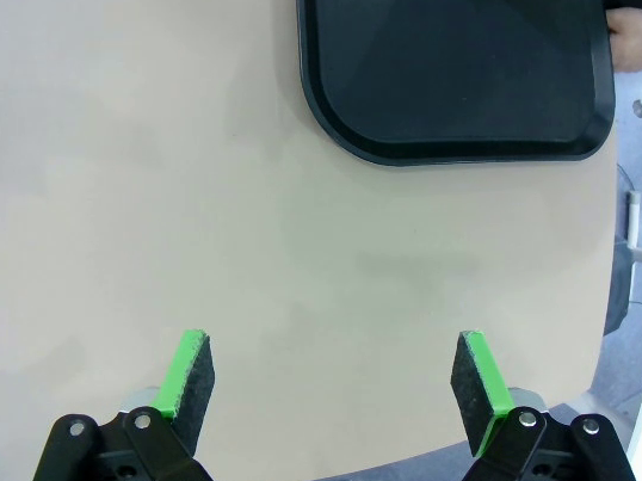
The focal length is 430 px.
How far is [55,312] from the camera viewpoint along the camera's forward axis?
0.789 feet

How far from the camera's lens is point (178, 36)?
0.231m

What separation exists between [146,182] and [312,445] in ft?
0.728

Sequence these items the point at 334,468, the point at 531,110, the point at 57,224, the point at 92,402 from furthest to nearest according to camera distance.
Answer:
the point at 334,468, the point at 531,110, the point at 92,402, the point at 57,224

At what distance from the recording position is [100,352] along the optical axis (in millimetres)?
252

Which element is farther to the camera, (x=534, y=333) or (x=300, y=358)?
(x=534, y=333)

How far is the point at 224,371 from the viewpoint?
0.275m

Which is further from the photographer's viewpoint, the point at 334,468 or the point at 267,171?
the point at 334,468

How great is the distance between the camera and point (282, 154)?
0.851 feet

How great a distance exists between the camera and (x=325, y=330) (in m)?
0.287

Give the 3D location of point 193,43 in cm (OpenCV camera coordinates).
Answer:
(-7.7, -11.8, 23.4)

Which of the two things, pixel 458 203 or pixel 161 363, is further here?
pixel 458 203

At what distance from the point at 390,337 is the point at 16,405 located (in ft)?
0.927

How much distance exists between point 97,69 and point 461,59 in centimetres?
23.7

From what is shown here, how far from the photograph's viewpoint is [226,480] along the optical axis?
0.293m

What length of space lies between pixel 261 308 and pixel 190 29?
181 mm

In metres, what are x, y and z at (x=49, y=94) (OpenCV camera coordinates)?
(-0.167, -0.089, 0.217)

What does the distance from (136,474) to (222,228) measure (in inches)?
7.27

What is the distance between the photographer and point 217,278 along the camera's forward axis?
263 mm

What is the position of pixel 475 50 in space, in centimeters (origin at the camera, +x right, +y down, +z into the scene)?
(10.8, -13.4, 27.0)

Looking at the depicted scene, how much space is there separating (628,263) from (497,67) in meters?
0.966

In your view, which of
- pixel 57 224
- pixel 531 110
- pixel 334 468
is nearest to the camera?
pixel 57 224

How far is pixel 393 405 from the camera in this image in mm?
313
